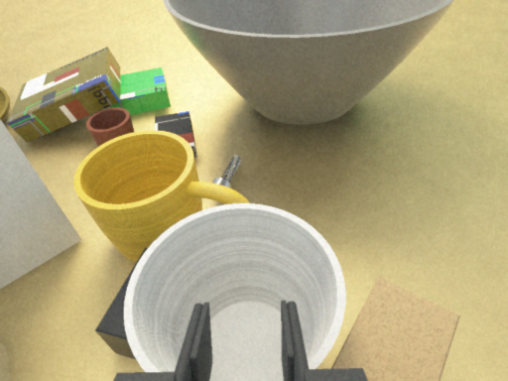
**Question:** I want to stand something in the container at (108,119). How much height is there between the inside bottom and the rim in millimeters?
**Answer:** 18

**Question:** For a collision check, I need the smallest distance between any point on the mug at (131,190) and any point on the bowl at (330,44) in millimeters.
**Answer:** 69

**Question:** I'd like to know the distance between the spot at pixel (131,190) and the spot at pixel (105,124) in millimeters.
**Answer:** 114

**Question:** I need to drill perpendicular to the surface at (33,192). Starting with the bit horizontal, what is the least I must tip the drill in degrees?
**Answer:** 0

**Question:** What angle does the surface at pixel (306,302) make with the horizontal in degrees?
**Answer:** 76

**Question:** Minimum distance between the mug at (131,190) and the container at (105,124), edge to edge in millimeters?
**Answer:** 74

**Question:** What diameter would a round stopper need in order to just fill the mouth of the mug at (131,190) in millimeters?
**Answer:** 65

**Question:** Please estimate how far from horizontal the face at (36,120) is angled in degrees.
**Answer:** 90

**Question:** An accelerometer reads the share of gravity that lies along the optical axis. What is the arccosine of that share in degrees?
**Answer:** 45

